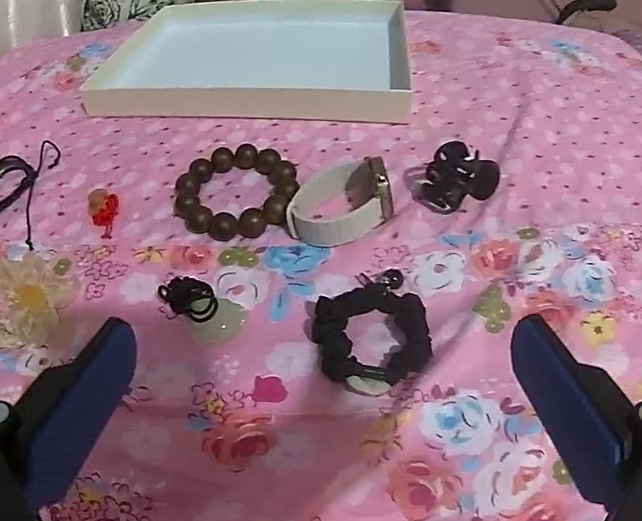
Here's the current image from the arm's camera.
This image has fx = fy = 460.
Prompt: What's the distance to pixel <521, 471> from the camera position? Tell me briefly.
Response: 19.5cm, roughly.

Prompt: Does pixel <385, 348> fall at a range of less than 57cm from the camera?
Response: Yes.

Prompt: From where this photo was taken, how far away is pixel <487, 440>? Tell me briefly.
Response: Around 20.9cm.

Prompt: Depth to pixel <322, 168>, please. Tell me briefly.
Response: Roughly 35.2cm from the viewpoint.

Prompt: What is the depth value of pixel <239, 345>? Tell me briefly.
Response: 25.2cm.

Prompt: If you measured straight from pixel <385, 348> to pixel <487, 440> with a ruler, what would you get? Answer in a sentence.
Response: The distance is about 7.6cm.

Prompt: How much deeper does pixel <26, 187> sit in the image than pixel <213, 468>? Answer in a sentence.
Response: That's about 14.1cm.

